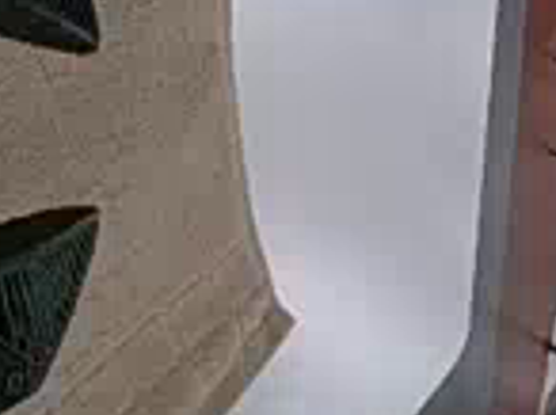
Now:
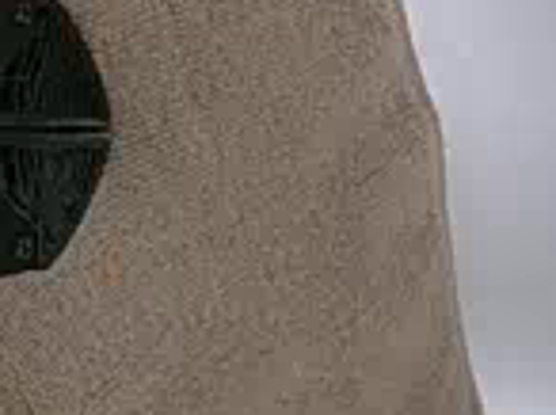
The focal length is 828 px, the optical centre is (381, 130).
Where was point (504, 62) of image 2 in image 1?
out of view
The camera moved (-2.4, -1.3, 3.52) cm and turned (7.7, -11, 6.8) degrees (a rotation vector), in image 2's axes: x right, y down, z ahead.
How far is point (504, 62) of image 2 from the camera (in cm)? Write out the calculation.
Match in image 1: out of view, so can't triangulate
Depth ≈ 34.8 cm
